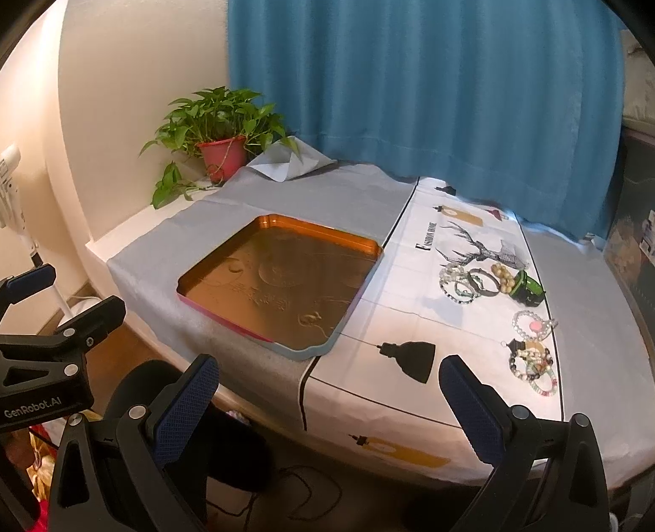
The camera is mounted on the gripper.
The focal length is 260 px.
pixel (195, 370)/pixel (376, 71) closer to camera ... pixel (195, 370)
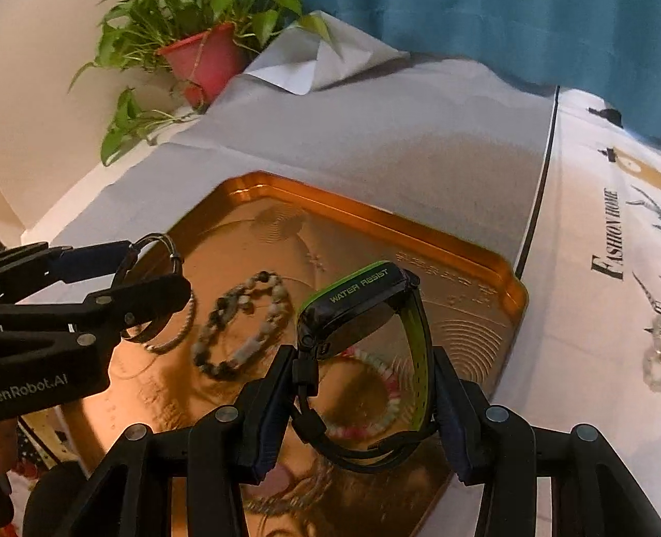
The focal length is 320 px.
pixel (546, 356)/pixel (166, 268) closer to camera ... pixel (546, 356)
